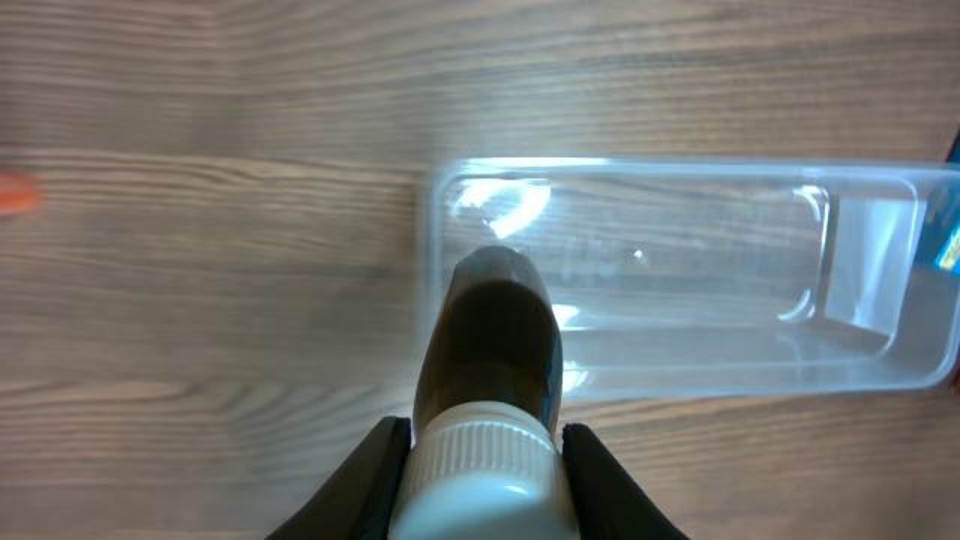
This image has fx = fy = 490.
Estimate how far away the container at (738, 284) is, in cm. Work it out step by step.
True size: about 18.4 cm
Edge pixels: (690, 161), (690, 395)
Size in the image = 395 - 161 = 234 px
Depth = focal length * true size / size in the image = 490 * 18.4 / 234 = 38.5 cm
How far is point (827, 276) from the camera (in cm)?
38.3
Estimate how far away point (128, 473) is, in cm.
35.7
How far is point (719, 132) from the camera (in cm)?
35.5
